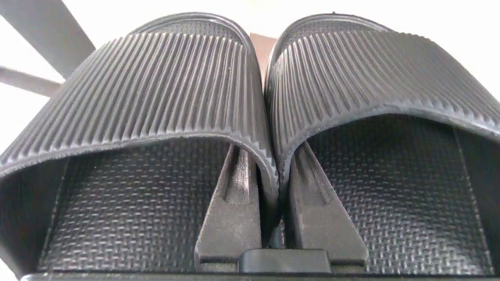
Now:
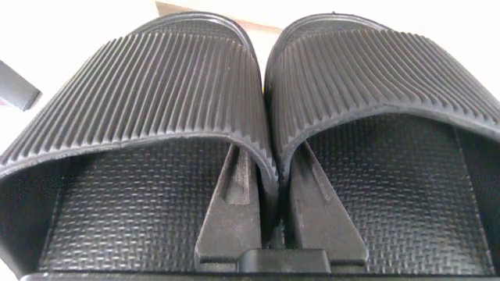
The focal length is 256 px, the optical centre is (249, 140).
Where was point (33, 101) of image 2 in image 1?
hidden
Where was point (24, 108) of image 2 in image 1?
hidden
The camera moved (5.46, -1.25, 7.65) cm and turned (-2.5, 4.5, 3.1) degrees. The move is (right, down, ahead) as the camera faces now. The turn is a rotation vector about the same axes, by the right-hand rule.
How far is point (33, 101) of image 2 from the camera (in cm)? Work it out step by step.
In image 1: hidden, so can't triangulate
Depth by eye ≈ 34.5 cm
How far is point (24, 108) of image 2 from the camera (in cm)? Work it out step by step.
In image 1: hidden, so can't triangulate
Depth by eye ≈ 36.1 cm
